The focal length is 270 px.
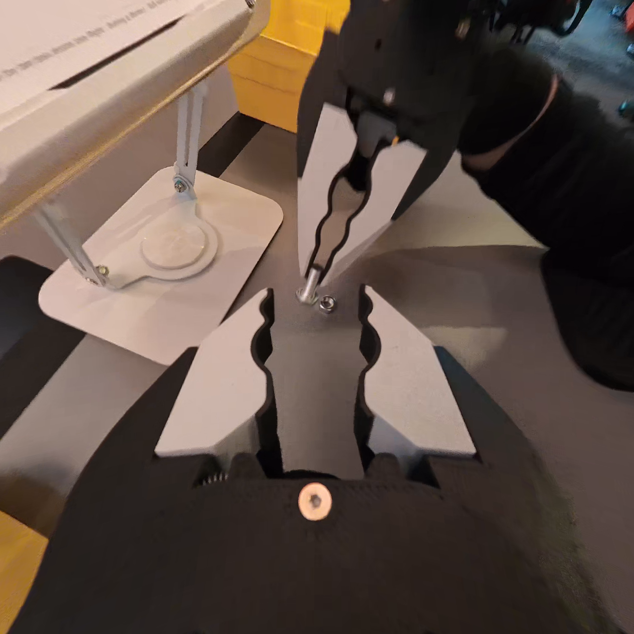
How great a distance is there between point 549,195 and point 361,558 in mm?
348

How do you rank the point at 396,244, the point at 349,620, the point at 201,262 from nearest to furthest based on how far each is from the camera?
1. the point at 349,620
2. the point at 201,262
3. the point at 396,244

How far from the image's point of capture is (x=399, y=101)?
0.469 ft

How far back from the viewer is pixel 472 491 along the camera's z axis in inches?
2.13

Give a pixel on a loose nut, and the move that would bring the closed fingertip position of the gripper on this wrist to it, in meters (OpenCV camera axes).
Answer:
[327, 302], offset (0.012, 0.000, 0.136)

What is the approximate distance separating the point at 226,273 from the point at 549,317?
377 mm

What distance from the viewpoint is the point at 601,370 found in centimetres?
28.0

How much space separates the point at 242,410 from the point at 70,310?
27.6 centimetres

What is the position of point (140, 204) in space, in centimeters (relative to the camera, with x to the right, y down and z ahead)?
(-20.3, -12.9, 30.6)

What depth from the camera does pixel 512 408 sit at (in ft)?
0.868

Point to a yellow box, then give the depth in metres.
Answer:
(284, 68), 0.323 metres

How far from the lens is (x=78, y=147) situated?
0.385 ft

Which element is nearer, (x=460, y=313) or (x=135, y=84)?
(x=135, y=84)

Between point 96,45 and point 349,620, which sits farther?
point 96,45

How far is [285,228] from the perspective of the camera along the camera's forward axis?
32.3cm

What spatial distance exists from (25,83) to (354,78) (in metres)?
0.146

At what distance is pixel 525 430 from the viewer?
258mm

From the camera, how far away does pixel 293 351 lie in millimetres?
262

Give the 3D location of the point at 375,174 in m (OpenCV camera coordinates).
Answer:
(0.035, -0.085, 0.160)

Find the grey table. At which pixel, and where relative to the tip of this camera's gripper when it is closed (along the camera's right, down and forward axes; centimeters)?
(429, 308), offset (12.7, 0.6, 15.0)

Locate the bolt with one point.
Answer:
[308,286]
